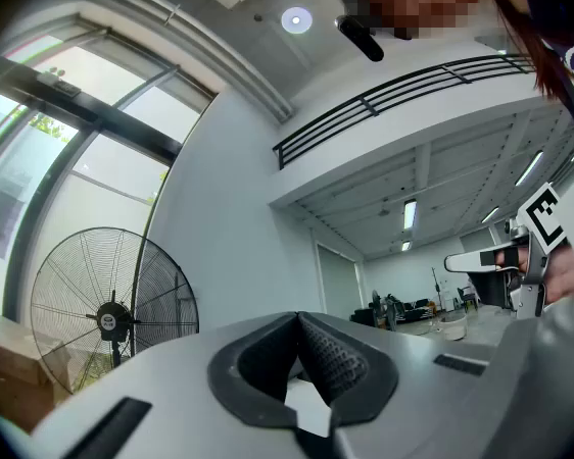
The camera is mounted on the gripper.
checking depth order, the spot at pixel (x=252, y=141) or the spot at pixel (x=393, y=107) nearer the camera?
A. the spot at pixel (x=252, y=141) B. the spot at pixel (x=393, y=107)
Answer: B
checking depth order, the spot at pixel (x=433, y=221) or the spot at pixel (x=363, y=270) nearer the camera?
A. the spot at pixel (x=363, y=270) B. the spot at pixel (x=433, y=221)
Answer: B
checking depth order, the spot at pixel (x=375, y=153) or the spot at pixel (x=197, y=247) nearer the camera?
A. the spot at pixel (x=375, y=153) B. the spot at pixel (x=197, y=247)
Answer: B
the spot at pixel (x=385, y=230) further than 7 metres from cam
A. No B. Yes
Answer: A
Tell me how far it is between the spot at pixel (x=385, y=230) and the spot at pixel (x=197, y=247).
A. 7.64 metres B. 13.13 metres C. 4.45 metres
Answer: C
